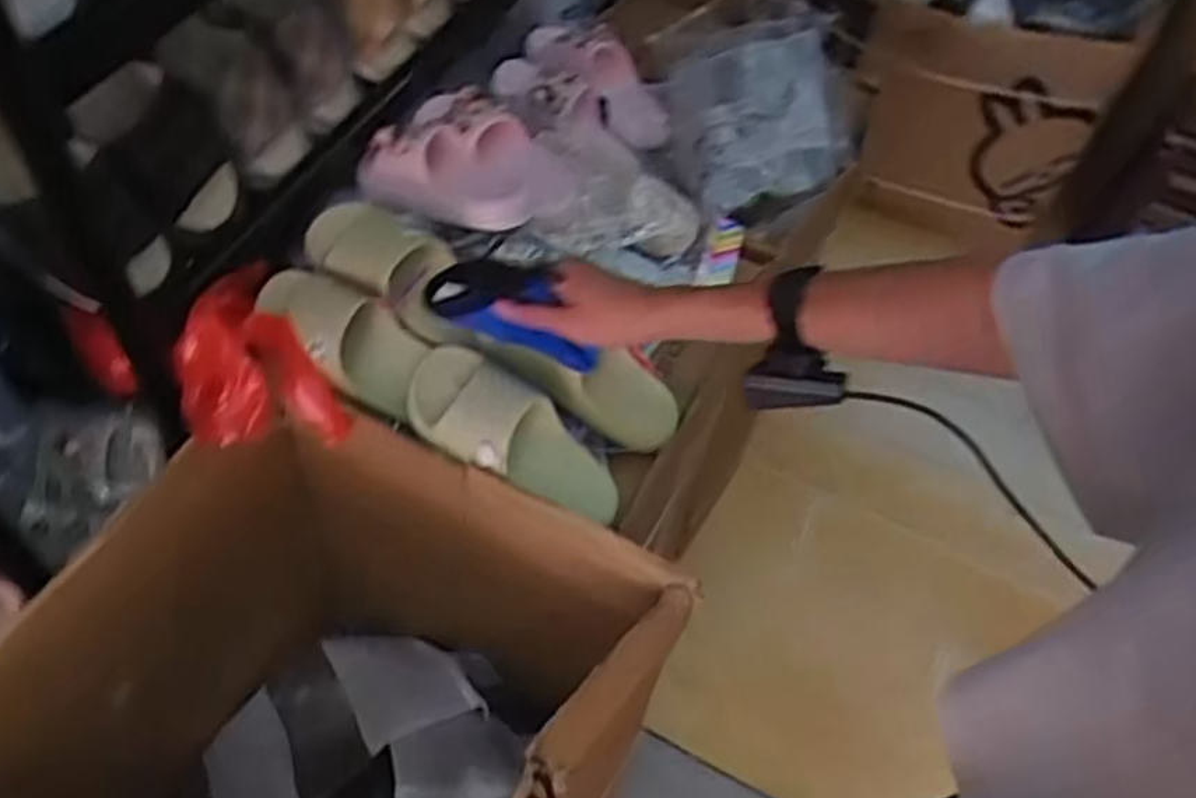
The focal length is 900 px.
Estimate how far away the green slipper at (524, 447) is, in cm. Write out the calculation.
Edges: (408, 384), (618, 488)
Physical size parallel to the image plane ≈ 22.2 cm
Size in pixels = √((618 - 408)² + (488 - 384)²) = 234 px
Depth = focal length × physical size / size in pixels = 900 × 22.2 / 234 = 85.4 cm
